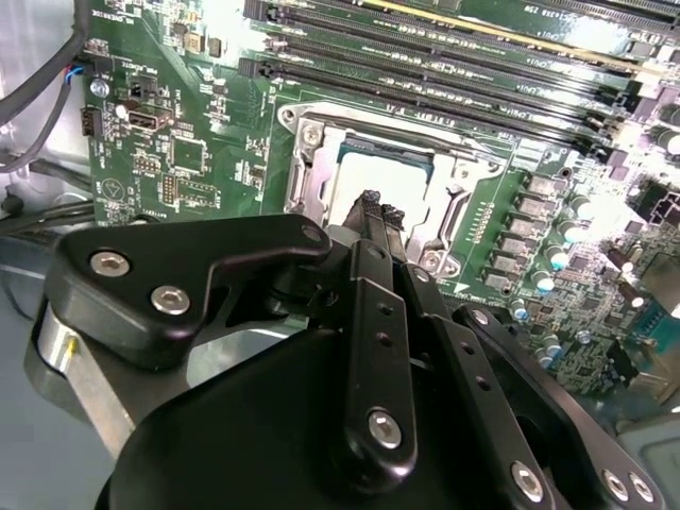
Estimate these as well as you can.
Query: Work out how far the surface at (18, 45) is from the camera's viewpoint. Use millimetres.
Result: I'd estimate 201 mm.
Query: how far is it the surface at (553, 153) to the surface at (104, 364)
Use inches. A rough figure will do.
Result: Best guess: 7 in.
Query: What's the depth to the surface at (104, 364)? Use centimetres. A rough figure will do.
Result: It's roughly 7 cm from the lens.
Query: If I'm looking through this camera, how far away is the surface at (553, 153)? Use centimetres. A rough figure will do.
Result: Its depth is about 18 cm.
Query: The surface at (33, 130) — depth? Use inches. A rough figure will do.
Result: About 9 in from the camera.
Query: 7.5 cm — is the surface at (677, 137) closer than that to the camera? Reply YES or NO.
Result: NO
